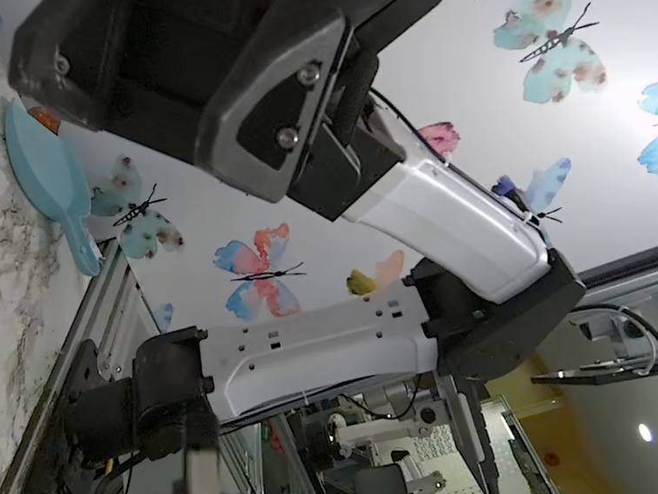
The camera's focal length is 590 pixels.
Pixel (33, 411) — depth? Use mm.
504
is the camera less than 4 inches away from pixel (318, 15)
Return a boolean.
False
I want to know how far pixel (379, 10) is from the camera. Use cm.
25.6
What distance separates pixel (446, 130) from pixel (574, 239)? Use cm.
22.8
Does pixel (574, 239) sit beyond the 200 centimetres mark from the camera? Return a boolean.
False
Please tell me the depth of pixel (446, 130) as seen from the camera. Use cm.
78.5
